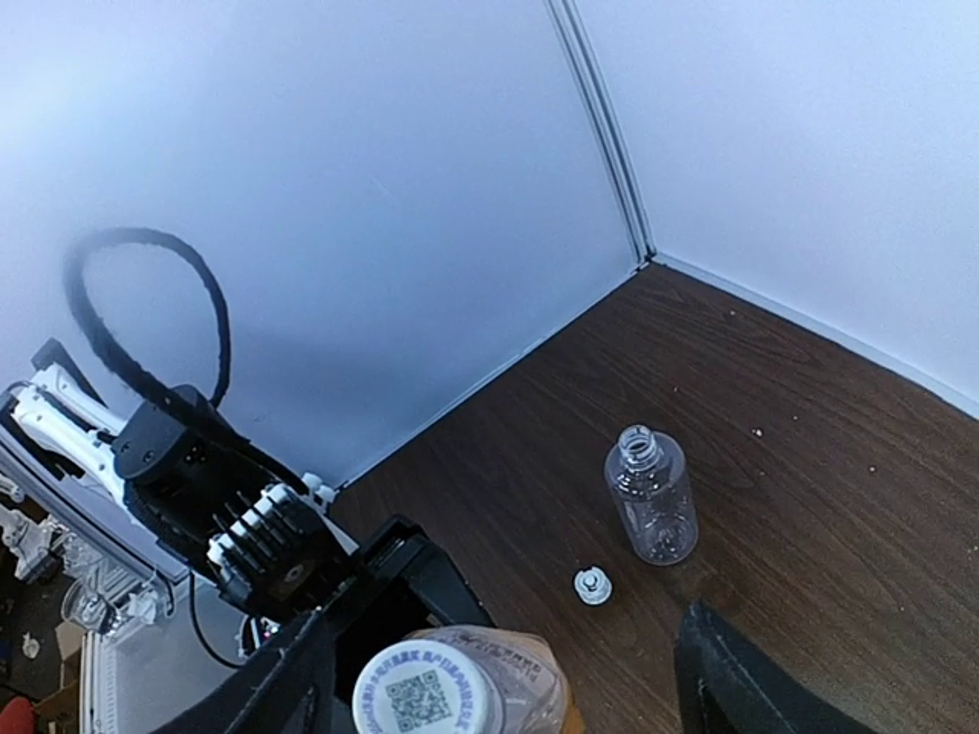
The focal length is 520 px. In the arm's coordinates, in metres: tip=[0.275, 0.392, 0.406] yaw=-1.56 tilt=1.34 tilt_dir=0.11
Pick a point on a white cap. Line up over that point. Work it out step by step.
White cap: pixel (419, 687)
Where the gripper would land: (575, 698)
Error right in the image: about -0.020 m
Error up in the image: about -0.008 m, ignoring height (the point only appears above the landing spot because of the viewpoint)
Image right, in the arm's axes = (cos(yaw), sin(yaw)) = (cos(-1.56), sin(-1.56)) = (0.011, -1.000)
Image up, in the arm's axes = (-sin(yaw), cos(yaw)) = (1.000, 0.011)
Move = error right * image right + error up * image up = -0.020 * (0.011, -1.000) + (-0.008) * (1.000, 0.011) = (-0.008, 0.020) m
Target = tip + move = (0.275, 0.392) + (-0.008, 0.020) = (0.267, 0.412) m
Distance to move = sqrt((-0.008)^2 + 0.020^2) = 0.022 m
Lined up already (within 0.02 m)? 0.022 >= 0.02, so no
